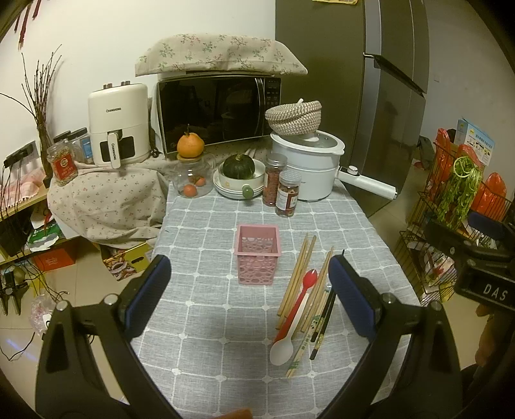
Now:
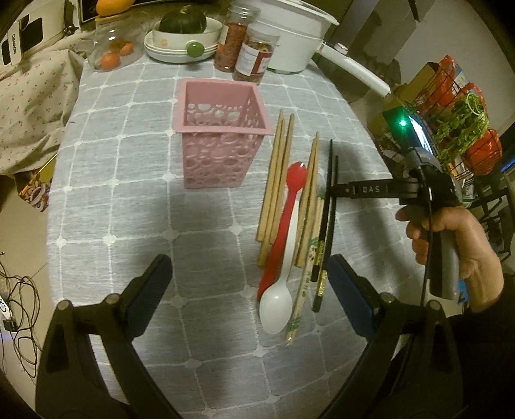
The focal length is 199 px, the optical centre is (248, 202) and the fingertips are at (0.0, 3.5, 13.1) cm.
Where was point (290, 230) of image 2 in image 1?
[299, 310]
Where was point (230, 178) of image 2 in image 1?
[265, 279]
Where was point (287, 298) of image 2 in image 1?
[290, 348]
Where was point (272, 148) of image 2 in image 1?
[296, 261]
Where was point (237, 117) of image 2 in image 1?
[271, 244]
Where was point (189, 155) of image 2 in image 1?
[241, 265]
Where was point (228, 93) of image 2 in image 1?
[264, 232]
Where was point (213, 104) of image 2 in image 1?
[256, 238]
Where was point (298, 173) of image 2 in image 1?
[311, 276]
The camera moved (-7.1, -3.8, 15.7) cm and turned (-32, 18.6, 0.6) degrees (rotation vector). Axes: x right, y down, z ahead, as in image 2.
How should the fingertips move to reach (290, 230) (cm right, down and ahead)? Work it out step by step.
Same point in image 1: (299, 310)
Lens distortion: too large to triangulate
Estimated depth ≈ 22.4 cm
Right of the camera = (x − centre x) × depth ÷ focal length = (290 − 248) × 22.4 ÷ 199 = 4.7 cm
Down from the camera = (y − centre y) × depth ÷ focal length = (230 − 202) × 22.4 ÷ 199 = 3.2 cm
From the fingertips = (right, down, depth) − fingertips = (4.7, 3.2, 22.4) − (0.0, 3.5, 13.1) = (4.7, -0.3, 9.3) cm
Is that point where the fingertips would close? no
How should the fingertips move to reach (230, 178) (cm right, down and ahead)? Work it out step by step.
Same point in image 1: (265, 279)
Lens distortion: small
Without the rotation = (265, 279) rotated by (32, -18.6, -0.6) degrees = (199, 164)
Shift in x = 199 − 230 = -31 px
Pixels from centre = 199 − 248 = -49 px
Depth = (focal length × move right − pixels from centre × move ahead) ÷ shift = (199 × (-7.1) − (-49) × 15.7) ÷ (-31) = (-1412.9 − (-769.3)) ÷ (-31) = -643.6 ÷ (-31) = 20.8 cm
Right of the camera = (x − centre x) × depth ÷ focal length = (230 − 248) × 20.8 ÷ 199 = -1.9 cm
Down from the camera = (y − centre y) × depth ÷ focal length = (178 − 202) × 20.8 ÷ 199 = -2.5 cm
From the fingertips = (right, down, depth) − fingertips = (-1.9, -2.5, 20.8) − (0.0, 3.5, 13.1) = (-1.9, -6.0, 7.7) cm
Is that point where the fingertips would close? no
